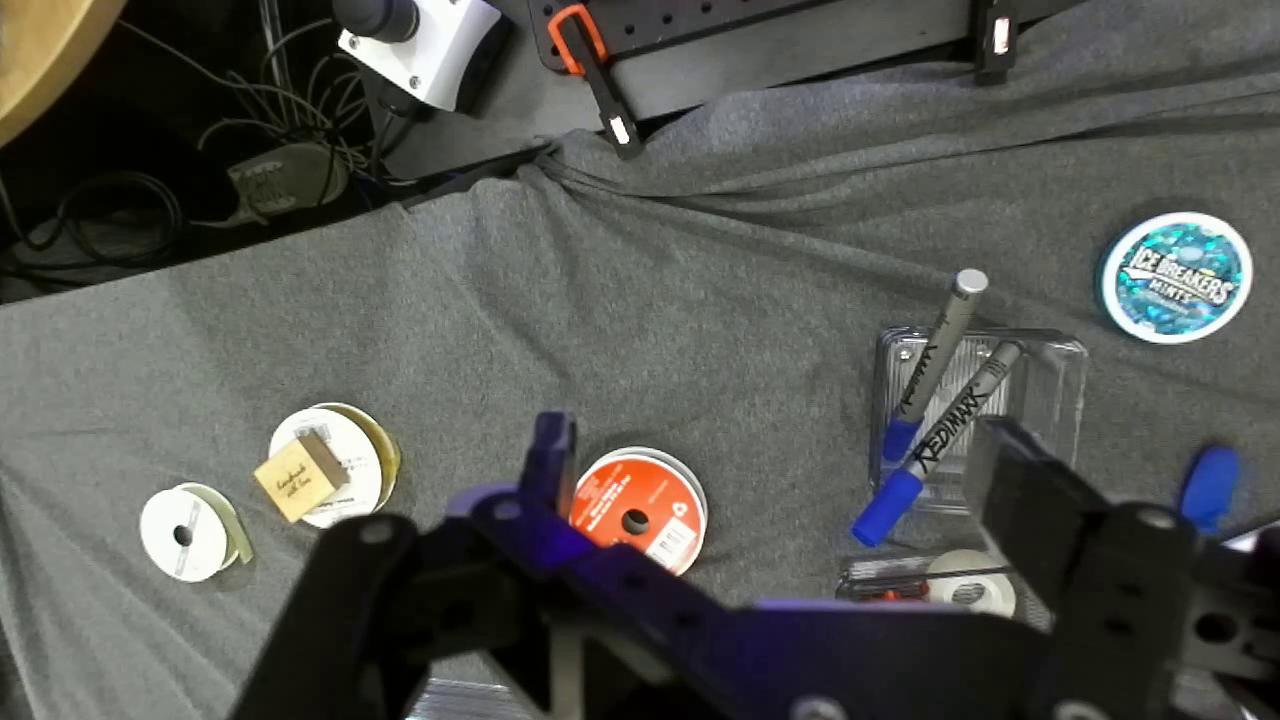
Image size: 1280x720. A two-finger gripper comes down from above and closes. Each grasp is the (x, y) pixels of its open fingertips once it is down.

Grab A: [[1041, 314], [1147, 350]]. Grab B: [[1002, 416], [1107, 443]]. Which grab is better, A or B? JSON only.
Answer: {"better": "B", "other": "slips"}

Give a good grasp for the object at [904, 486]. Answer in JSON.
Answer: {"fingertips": [[864, 359], [1020, 418]]}

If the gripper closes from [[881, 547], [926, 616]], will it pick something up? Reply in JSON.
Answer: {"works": true}

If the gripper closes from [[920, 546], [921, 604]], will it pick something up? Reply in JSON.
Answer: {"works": true}

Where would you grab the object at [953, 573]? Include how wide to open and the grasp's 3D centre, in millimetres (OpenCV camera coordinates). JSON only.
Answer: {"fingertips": [[932, 602], [934, 544]], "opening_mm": 43, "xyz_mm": [207, 148, 516]}

